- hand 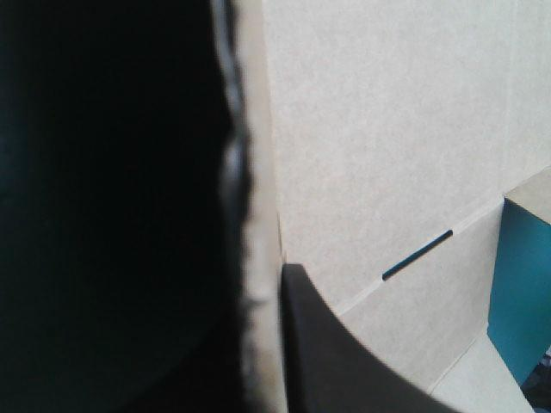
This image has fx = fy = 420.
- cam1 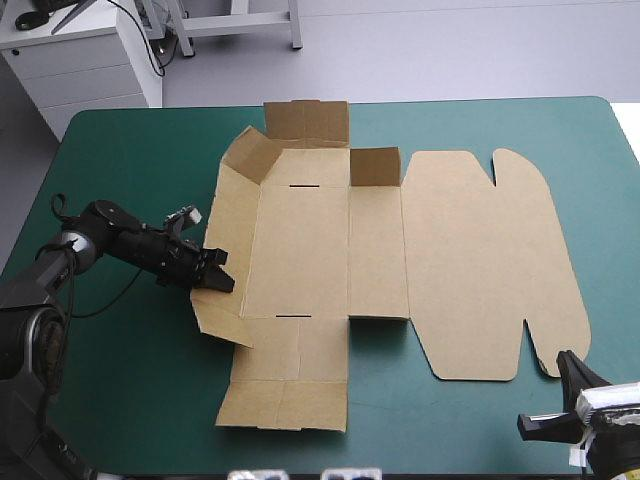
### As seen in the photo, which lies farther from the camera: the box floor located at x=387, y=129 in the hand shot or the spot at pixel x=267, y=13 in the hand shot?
box floor located at x=387, y=129 in the hand shot

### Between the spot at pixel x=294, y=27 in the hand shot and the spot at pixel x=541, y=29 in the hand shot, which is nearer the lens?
spot at pixel x=294, y=27 in the hand shot

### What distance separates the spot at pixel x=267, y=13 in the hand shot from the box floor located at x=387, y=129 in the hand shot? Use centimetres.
8

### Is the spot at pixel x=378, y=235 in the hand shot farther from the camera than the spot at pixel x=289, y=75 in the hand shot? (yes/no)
Yes

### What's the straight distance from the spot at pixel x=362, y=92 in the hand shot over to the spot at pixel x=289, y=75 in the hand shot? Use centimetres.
4

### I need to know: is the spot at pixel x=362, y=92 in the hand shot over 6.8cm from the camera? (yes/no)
Yes

